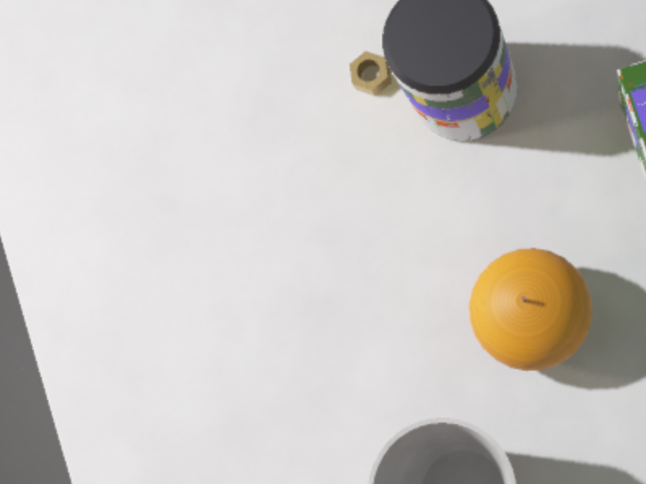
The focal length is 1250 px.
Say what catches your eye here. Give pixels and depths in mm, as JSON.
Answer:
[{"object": "nut", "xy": [361, 65], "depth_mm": 887}, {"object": "can", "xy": [450, 59], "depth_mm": 764}]

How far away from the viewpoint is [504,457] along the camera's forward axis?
725mm

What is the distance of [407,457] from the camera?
0.777 m

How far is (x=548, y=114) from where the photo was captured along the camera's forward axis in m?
0.855

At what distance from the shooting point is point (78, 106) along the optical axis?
3.101 ft

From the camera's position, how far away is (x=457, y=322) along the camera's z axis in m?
0.842

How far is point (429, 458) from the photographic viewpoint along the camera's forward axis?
0.811 meters
